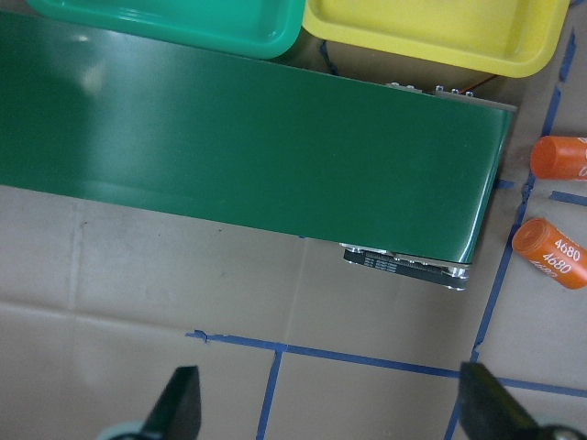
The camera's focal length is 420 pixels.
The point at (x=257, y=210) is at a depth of 39.4 centimeters.
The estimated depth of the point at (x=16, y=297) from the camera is 48.5 centimeters.
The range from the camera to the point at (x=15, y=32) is 35.4 centimeters.
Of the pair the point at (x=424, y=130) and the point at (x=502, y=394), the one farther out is the point at (x=424, y=130).
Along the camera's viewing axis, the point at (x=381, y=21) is 43.2 centimeters out.
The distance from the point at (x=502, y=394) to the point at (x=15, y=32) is 43.1 centimeters.
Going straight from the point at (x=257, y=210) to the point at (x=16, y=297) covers 31.7 centimeters.
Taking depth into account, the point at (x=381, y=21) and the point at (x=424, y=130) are 13.4 centimeters apart.
